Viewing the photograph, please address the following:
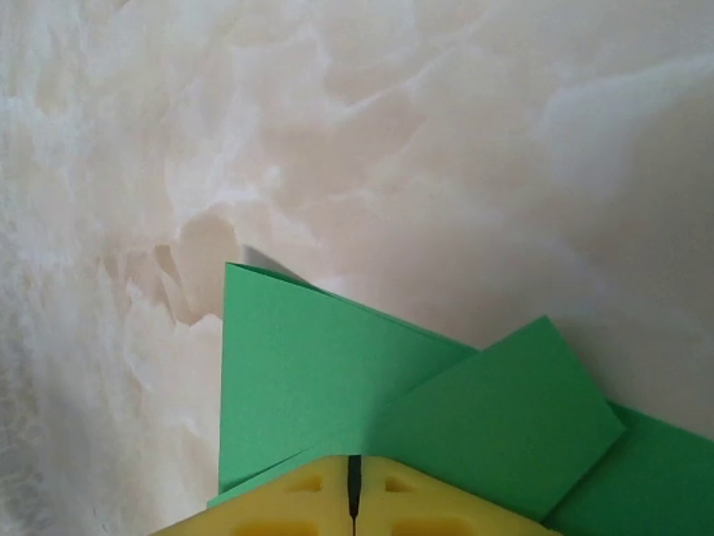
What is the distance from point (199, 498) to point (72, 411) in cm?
9.8

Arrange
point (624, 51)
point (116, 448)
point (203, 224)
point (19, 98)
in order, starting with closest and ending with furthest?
point (624, 51) → point (203, 224) → point (116, 448) → point (19, 98)

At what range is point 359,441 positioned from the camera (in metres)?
0.094

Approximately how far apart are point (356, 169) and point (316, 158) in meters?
0.010

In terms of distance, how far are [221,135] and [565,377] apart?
8.6 cm

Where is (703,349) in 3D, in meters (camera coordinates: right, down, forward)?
(0.037, 0.009, 0.057)

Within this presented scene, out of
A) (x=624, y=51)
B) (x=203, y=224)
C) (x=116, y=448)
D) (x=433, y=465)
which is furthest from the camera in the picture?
(x=116, y=448)

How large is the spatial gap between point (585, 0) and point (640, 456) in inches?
2.11

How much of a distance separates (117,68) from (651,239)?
0.144 meters

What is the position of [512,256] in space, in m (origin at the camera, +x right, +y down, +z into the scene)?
(0.021, -0.002, 0.072)

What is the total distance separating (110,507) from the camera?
7.54 inches

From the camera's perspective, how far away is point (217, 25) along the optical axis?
11.4 cm

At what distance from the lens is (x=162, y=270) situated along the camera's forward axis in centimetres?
14.3

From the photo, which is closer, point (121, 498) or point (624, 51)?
point (624, 51)

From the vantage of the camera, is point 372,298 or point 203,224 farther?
point 203,224

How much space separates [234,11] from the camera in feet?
0.361

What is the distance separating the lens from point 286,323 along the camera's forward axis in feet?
0.342

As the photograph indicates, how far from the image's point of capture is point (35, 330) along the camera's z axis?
23.6cm

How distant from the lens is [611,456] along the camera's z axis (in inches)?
2.56

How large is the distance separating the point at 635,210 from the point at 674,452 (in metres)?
0.028

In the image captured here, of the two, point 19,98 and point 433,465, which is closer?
point 433,465

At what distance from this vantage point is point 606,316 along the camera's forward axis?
0.211 feet

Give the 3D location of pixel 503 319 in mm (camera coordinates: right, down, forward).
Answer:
(20, 7, 74)
